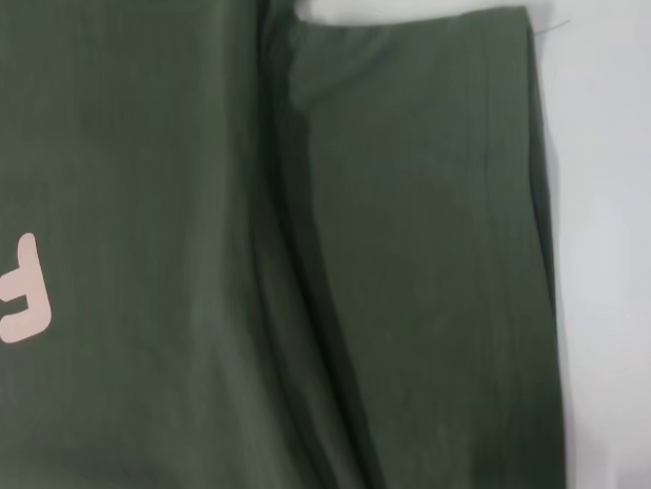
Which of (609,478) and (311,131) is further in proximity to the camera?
(311,131)

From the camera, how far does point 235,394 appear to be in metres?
0.230

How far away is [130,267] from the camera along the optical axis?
0.895ft

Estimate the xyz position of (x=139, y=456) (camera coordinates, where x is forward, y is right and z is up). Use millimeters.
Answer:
(264, -76, -87)

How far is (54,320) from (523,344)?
20.5 centimetres

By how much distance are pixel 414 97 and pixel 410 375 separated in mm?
95

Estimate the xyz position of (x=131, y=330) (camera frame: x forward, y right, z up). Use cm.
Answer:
(27.0, -8.2, -3.6)

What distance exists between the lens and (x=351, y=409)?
223 millimetres

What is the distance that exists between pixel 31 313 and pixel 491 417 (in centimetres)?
21.2

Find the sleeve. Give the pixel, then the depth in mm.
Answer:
(433,255), 214 mm

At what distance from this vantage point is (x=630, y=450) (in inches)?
7.34

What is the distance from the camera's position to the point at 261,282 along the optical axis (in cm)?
22.5

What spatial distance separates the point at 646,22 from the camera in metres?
0.191

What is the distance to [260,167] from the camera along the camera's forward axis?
23.2 cm

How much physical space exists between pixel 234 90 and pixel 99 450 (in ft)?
0.530

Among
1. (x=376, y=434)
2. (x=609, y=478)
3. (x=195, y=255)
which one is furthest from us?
(x=195, y=255)

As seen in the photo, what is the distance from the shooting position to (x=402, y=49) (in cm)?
22.3

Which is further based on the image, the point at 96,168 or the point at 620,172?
the point at 96,168
